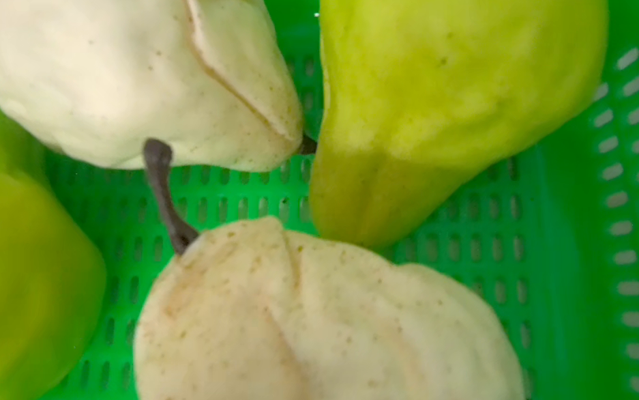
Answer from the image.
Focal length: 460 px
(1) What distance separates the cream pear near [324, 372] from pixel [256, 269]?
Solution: Close to 1.9 centimeters.
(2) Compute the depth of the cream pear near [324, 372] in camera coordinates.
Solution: Depth: 6.7 centimeters.
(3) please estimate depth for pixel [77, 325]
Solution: Depth: 12.3 centimeters.
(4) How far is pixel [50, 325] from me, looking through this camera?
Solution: Around 11.3 centimeters.
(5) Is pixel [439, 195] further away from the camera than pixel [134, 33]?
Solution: Yes.
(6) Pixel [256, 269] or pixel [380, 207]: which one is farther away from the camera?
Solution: Pixel [380, 207], by depth.
